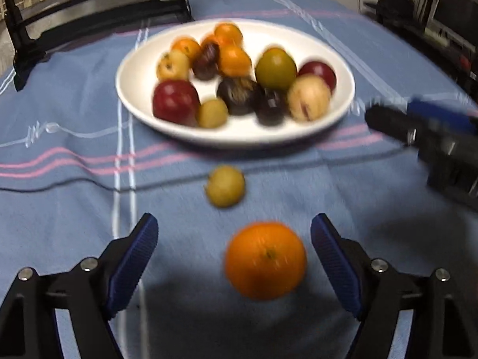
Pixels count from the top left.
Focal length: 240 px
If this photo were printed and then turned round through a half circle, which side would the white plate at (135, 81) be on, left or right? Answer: right
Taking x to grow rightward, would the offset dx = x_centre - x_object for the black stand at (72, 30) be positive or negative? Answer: positive
